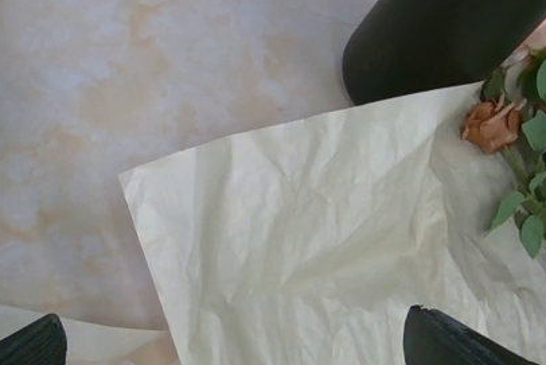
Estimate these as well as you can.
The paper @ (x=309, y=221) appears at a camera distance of 34 centimeters.
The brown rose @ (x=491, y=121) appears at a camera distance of 43 centimeters.
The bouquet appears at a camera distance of 43 centimeters.
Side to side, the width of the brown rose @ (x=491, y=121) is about 4 centimeters.
